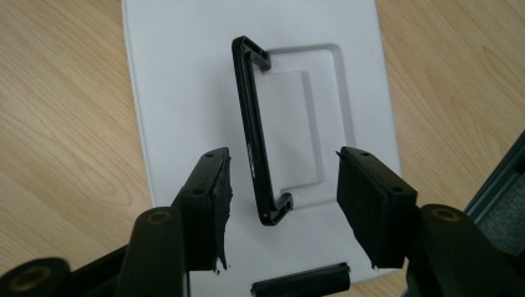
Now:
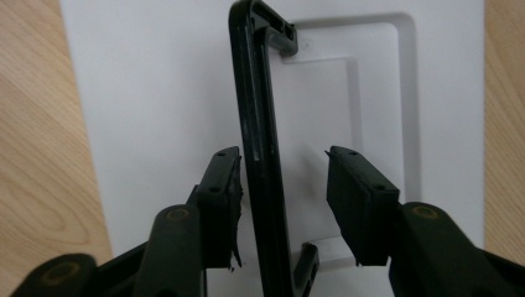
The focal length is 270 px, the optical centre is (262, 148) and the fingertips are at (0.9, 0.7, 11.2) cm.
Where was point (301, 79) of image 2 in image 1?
[274, 85]
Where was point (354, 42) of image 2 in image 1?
[306, 61]
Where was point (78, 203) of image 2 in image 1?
[125, 175]
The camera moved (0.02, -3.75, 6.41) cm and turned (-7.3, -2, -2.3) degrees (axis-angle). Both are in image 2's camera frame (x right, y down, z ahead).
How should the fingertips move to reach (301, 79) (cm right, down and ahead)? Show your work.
Match in image 1: (274, 85)
Lens distortion: small
Without the rotation = (274, 85) rotated by (7.3, 2, 2.3) degrees = (287, 48)
Parallax in y = 48 - 79 = -31 px
Pixels from centre = 48 - 148 = -100 px
Depth = (focal length × move down - pixels from centre × move ahead) / parallax = (270 × (-3.75) - (-100) × 6.41) / (-31) = (-1012.5 - (-641)) / (-31) = -371.5 / (-31) = 12.0 cm
Right of the camera = (x - centre x) × depth / focal length = (301 - 262) × 12.0 / 270 = 1.7 cm
Down from the camera = (y - centre y) × depth / focal length = (79 - 148) × 12.0 / 270 = -3.1 cm
From the fingertips = (right, down, depth) - fingertips = (1.7, -3.1, 12.0) - (0.9, 0.7, 11.2) = (0.8, -3.8, 0.8) cm
Between the fingers? no
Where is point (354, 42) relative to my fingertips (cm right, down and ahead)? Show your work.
Match in image 1: (306, 61)
Lens distortion: small
Without the rotation = (306, 61) rotated by (7.3, 2, 2.3) degrees = (323, 23)
Parallax in x = 323 - 354 = -31 px
Pixels from centre = 323 - 262 = 61 px
Depth = (focal length × move right - pixels from centre × move ahead) / parallax = (270 × 0.02 - 61 × 6.41) / (-31) = (5.4 - 391.01) / (-31) = -385.61 / (-31) = 12.4 cm
Right of the camera = (x - centre x) × depth / focal length = (354 - 262) × 12.4 / 270 = 4.2 cm
Down from the camera = (y - centre y) × depth / focal length = (42 - 148) × 12.4 / 270 = -4.9 cm
From the fingertips = (right, down, depth) - fingertips = (4.2, -4.9, 12.4) - (0.9, 0.7, 11.2) = (3.3, -5.6, 1.2) cm
Between the fingers? no
